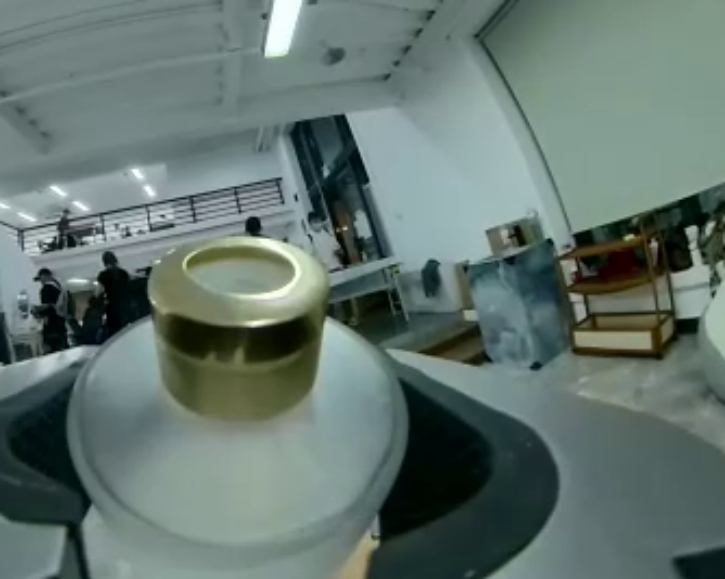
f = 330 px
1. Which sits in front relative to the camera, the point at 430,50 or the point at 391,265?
The point at 430,50 is closer to the camera.
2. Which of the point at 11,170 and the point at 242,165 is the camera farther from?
The point at 242,165 is the more distant one.
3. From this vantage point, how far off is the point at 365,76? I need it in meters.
3.18 meters, roughly.
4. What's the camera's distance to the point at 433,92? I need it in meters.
Roughly 3.05 meters.
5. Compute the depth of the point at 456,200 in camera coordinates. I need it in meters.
The point at 456,200 sits about 3.43 meters away.
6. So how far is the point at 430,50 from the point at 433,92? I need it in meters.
My estimate is 0.43 meters.
